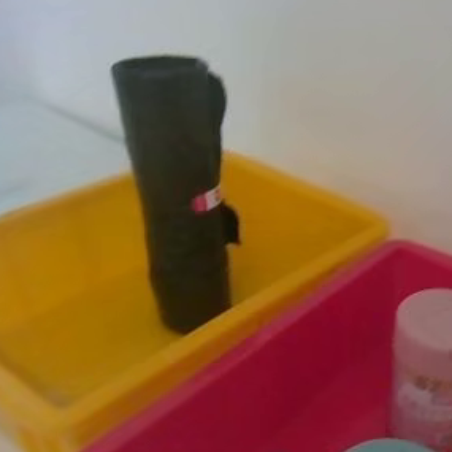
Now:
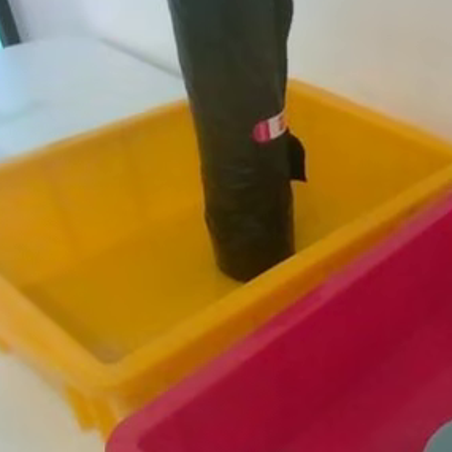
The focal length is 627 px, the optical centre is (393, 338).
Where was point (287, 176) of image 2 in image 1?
[222, 241]
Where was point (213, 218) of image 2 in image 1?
[156, 278]
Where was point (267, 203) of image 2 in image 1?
[205, 265]
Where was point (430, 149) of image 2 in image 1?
[350, 216]
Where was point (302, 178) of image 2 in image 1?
[236, 241]
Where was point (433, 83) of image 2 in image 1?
[355, 157]
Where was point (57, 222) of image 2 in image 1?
[10, 283]
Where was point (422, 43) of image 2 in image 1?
[344, 123]
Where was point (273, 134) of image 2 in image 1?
[209, 205]
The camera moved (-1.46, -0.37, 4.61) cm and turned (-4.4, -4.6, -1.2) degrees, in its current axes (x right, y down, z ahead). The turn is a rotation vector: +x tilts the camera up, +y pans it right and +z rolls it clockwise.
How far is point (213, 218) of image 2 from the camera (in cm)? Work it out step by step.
Same point in image 1: (156, 278)
Lens distortion: small
With the camera's turn undone = (156, 278) rotated by (4.4, 4.6, 1.2) degrees = (212, 227)
Parallax in y = 227 - 218 = 9 px, too small to triangulate
Depth by eye ≈ 34.1 cm
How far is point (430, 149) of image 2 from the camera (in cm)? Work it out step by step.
Same point in image 1: (350, 216)
Lens distortion: small
With the camera's turn undone = (350, 216) rotated by (4.4, 4.6, 1.2) degrees = (403, 165)
Parallax in x = 403 - 430 = -27 px
Pixels from centre = 403 - 393 = 10 px
Depth = (focal length × move right - pixels from centre × move ahead) / parallax = (627 × (-1.46) - 10 × 4.61) / (-27) = (-915.42 - 46.1) / (-27) = -961.52 / (-27) = 35.6 cm
